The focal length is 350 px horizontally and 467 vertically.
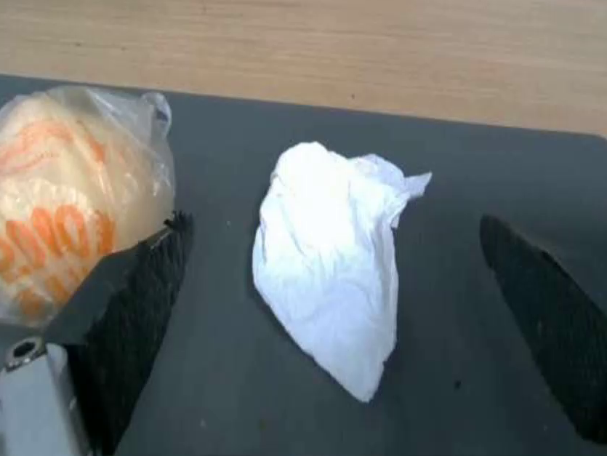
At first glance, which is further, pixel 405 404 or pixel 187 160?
pixel 187 160

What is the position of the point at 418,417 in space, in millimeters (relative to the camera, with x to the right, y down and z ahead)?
(47, 57, 142)

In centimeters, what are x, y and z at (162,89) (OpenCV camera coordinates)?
(-10.4, -7.7, 26.3)

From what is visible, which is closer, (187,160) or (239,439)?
(239,439)

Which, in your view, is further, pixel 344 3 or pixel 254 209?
pixel 344 3

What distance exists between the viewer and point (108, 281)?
0.285ft

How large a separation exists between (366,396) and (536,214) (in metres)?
0.143

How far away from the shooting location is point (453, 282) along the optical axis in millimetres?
177

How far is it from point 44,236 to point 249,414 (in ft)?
0.293

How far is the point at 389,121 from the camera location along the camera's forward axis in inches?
9.92

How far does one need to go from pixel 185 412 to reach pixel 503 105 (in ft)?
0.902

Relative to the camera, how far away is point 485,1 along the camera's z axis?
0.395m

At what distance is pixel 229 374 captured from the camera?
0.149 m

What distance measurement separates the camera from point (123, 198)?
5.93 inches

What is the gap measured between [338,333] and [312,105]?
147 mm

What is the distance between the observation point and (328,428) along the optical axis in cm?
13.9

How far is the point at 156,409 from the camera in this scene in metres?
0.139

